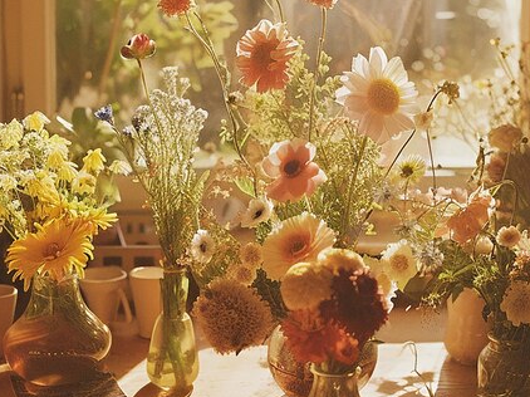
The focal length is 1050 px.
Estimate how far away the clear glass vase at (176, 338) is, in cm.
175.2
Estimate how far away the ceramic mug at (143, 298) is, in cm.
201.0
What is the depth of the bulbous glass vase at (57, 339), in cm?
171.8
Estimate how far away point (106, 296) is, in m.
2.010
